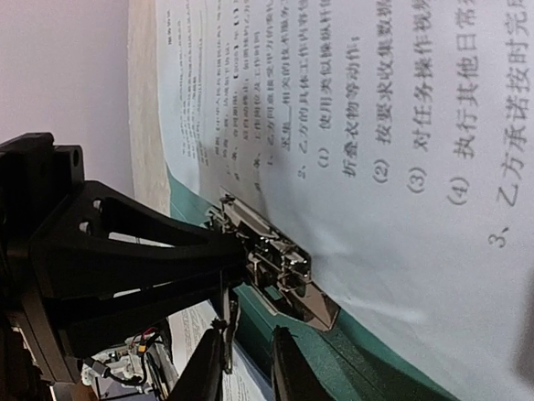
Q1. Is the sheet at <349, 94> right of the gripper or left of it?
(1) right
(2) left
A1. 1

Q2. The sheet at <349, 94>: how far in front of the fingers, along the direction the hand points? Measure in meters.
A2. 0.007 m.

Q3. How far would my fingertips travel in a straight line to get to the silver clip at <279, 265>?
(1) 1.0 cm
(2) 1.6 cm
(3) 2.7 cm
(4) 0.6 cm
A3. 3

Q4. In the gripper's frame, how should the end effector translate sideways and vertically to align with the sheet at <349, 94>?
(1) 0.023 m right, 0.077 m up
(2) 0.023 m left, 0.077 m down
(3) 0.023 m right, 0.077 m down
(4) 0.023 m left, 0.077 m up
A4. 1

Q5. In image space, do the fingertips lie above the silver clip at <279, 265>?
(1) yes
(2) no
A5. 2

